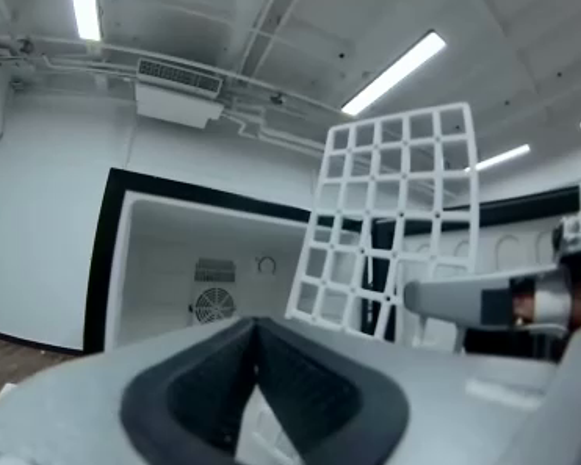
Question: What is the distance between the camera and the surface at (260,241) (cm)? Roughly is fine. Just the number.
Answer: 51

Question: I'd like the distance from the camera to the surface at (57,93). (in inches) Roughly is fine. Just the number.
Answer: 69

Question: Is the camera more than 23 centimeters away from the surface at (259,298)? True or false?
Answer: True

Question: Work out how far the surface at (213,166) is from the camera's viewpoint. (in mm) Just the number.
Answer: 2811

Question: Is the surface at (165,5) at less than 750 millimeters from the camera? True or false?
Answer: False

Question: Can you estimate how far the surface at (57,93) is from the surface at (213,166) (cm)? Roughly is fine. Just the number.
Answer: 237

